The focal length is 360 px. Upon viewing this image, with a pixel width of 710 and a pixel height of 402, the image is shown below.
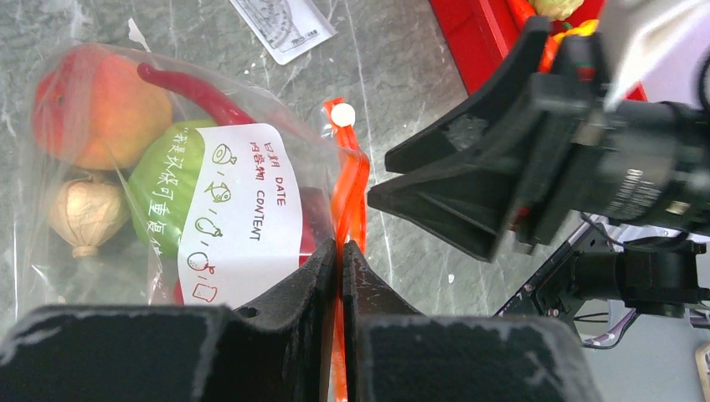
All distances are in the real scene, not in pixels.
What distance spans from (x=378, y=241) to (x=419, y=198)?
176mm

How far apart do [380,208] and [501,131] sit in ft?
0.289

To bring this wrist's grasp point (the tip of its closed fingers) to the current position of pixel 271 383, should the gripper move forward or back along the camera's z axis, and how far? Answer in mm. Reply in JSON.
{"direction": "back", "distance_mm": 99}

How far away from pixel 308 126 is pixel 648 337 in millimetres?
637

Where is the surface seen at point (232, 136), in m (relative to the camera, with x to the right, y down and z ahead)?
(-0.060, -0.033, 0.177)

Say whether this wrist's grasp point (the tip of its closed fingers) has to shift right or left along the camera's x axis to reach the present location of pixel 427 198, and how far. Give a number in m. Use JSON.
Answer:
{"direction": "right", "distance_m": 0.046}

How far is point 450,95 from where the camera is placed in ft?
1.491

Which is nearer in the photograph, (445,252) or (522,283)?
(445,252)

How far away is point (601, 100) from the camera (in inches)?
5.36

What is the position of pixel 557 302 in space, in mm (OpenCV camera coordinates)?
(271, 133, 478)

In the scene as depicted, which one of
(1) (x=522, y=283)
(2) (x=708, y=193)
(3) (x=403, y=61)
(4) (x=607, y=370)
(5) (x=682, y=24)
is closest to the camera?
(5) (x=682, y=24)

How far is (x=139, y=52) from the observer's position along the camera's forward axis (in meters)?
0.286

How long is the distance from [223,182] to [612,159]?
0.171 metres

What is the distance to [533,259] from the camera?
1.581 ft

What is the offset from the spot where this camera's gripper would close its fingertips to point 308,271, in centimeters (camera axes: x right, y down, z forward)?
(-0.7, 0.2, -4.5)

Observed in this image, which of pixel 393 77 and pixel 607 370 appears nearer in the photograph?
pixel 393 77

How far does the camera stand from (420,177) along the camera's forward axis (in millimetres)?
192

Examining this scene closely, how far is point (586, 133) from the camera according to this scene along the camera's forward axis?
0.132 m

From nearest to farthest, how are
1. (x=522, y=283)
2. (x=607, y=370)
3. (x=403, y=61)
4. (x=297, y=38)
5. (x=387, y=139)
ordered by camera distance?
(x=297, y=38), (x=387, y=139), (x=403, y=61), (x=522, y=283), (x=607, y=370)

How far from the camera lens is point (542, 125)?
13.7 cm

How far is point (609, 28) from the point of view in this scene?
0.483ft

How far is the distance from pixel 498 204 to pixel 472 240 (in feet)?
0.090

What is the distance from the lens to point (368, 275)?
0.103m

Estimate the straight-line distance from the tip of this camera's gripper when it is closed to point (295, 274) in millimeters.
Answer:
48

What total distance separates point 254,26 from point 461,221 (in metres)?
0.276

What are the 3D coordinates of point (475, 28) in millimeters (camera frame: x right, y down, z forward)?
(141, -203, 418)

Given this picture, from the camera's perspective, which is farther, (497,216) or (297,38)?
(297,38)
